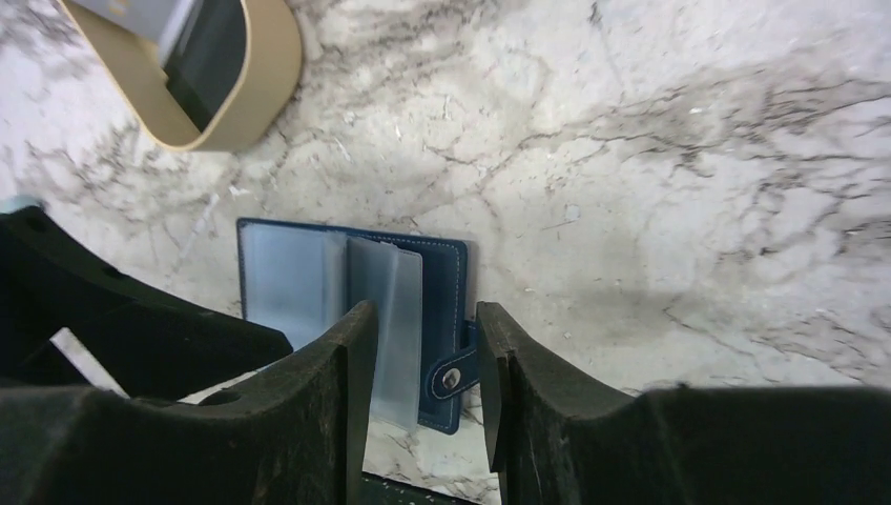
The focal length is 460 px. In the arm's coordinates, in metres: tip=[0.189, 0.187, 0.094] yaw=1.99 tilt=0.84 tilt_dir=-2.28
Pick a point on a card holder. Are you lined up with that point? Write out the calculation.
Card holder: at (447, 378)
Spot straight below the gripper: (507, 270)
Error right in the picture ≈ -0.015 m
Error up in the picture ≈ -0.044 m
Picture right, in the arm's axes = (cos(yaw), sin(yaw)) = (cos(1.99), sin(1.99)) = (-0.407, 0.913)
Picture up, in the arm's axes = (-sin(yaw), cos(yaw)) = (-0.913, -0.407)
Move = error right * picture right + error up * picture up = -0.015 * (-0.407, 0.913) + (-0.044) * (-0.913, -0.407) = (0.046, 0.004) m
Target = tip + move = (0.189, 0.187) + (0.046, 0.004) = (0.235, 0.191) m
Distance to move = sqrt(0.046^2 + 0.004^2) = 0.046 m
Lined up (within 0.02 m)? 0.046 >= 0.02, so no
